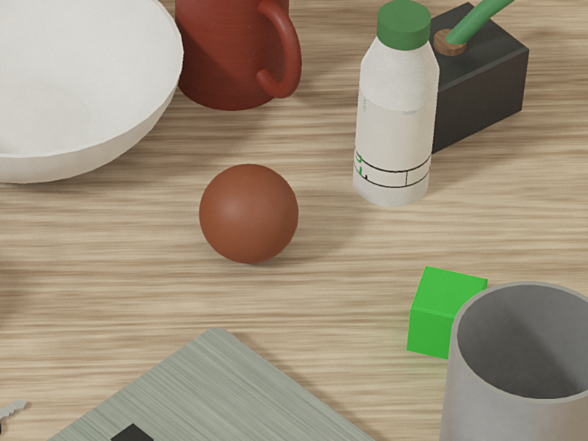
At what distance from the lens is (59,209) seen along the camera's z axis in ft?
4.50

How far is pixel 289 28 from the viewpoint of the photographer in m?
1.38

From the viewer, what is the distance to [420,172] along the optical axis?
4.500 ft

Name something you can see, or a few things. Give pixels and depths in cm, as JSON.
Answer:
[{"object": "mug", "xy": [237, 52], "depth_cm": 141.0}, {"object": "cube", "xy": [439, 309], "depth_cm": 127.1}]

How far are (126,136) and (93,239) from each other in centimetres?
6.4

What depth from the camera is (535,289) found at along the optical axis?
121.6 centimetres

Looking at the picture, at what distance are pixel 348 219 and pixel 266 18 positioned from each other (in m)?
0.13

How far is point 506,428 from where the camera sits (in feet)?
3.84

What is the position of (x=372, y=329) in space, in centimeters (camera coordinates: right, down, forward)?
(4.4, 6.1, 130.7)

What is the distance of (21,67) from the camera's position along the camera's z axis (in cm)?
145.6

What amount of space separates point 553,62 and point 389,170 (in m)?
0.18

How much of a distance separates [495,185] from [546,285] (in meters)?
0.19

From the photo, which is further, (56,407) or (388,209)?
(388,209)

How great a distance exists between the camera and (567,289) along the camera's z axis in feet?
3.98

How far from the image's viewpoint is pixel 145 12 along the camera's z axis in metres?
1.44

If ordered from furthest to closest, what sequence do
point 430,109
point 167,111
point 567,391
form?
1. point 167,111
2. point 430,109
3. point 567,391

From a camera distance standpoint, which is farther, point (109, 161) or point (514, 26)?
point (514, 26)

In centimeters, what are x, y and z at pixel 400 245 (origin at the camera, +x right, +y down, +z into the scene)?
(6.2, 1.4, 135.9)
